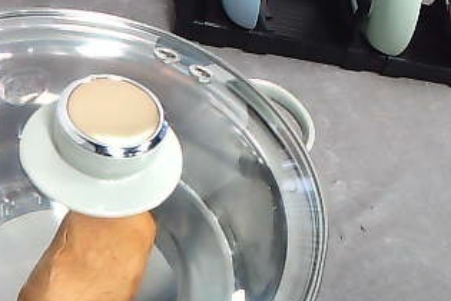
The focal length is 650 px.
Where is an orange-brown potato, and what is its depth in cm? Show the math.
Location: (89, 271)
Endpoints: (47, 248), (131, 298)
Apparent span = √((131 − 47)² + (298 − 248)²) = 98 px
Real span ≈ 5.0 cm
Distance = focal length × real span ÷ apparent span = 650 × 5.0 ÷ 98 = 33.2 cm
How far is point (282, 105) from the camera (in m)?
0.43
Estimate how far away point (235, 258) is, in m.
0.43
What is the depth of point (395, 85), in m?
0.70
